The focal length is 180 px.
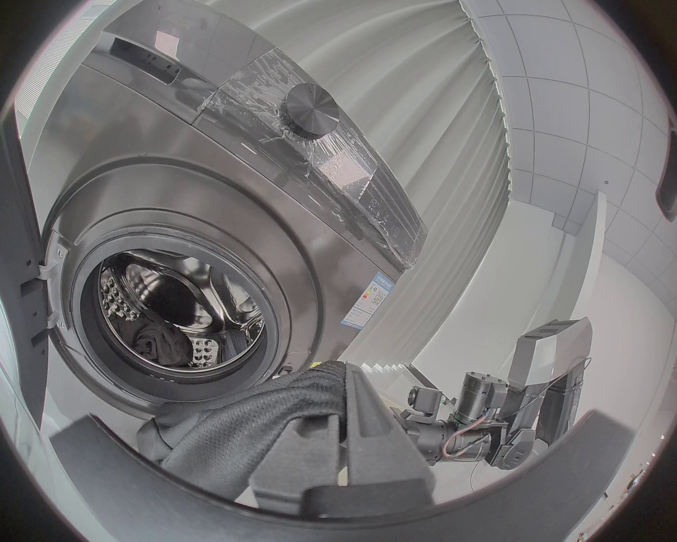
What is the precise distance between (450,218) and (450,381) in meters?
1.93

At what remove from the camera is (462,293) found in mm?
2011

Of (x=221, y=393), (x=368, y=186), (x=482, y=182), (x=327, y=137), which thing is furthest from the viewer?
(x=482, y=182)

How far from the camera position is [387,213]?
0.816ft

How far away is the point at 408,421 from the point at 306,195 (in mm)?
284

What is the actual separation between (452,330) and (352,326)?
2.26m

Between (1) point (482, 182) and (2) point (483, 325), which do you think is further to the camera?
(2) point (483, 325)

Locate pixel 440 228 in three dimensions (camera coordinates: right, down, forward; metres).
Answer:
(0.679, -0.282, 1.102)

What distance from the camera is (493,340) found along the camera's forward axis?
5.459ft

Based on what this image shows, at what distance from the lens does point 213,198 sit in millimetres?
151

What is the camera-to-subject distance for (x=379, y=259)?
0.28 metres

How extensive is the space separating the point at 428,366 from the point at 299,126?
2.58 meters

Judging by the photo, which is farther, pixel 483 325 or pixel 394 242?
pixel 483 325

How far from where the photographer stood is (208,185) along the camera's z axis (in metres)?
0.14

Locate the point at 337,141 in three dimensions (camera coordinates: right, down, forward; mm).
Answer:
(-1, -143, 176)

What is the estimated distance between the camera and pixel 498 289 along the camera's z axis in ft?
5.86

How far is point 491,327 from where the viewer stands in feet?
5.65

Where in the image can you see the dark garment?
(232, 431)
